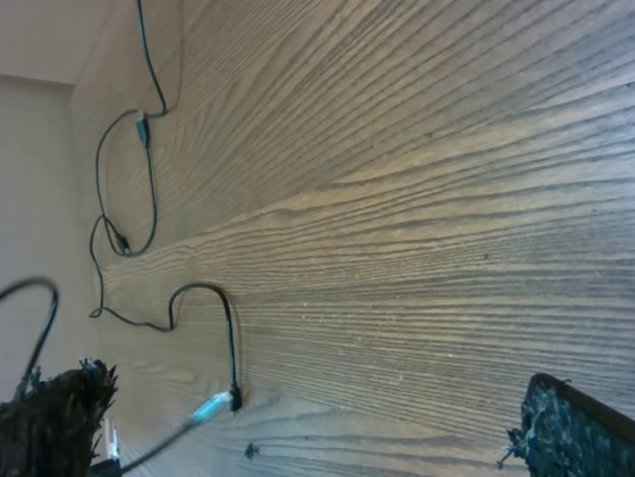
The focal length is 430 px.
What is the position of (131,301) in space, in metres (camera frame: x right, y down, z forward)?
(-0.300, 0.101, 0.691)

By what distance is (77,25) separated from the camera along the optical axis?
678 mm

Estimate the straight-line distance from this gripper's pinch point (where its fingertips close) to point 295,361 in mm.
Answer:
271

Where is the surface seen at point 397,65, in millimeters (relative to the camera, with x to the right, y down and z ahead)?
(47, -101, 250)

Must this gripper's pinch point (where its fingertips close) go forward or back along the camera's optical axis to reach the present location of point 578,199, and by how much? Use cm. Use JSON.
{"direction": "forward", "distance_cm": 8.9}

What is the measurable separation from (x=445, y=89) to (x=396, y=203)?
0.229 feet

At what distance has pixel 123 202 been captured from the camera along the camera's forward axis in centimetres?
67.3

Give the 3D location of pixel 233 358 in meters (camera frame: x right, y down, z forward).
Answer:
(-0.085, 0.122, 0.437)

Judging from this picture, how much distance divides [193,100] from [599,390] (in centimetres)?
42.9

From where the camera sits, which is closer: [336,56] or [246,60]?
[336,56]

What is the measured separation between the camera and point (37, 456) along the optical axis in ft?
0.24

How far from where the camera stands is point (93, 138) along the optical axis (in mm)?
786

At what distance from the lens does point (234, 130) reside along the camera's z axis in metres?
0.40

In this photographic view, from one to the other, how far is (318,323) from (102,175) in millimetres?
596

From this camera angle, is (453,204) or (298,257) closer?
(453,204)

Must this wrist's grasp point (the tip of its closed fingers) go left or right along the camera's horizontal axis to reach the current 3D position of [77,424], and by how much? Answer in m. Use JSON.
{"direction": "left", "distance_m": 0.047}

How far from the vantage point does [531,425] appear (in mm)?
94

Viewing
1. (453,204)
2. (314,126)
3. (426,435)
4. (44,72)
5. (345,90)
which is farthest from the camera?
(44,72)

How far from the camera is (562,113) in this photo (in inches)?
7.31

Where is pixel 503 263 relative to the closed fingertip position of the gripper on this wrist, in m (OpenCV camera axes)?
(0.093, -0.022, 0.118)

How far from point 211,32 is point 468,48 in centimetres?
28.7

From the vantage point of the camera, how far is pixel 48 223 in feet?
2.79

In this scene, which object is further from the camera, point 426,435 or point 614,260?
point 426,435

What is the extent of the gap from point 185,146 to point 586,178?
40.7 centimetres

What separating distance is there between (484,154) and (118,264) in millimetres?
674

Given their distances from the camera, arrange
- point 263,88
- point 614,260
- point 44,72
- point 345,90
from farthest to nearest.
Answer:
point 44,72, point 263,88, point 345,90, point 614,260

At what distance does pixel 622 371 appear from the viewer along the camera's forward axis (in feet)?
0.58
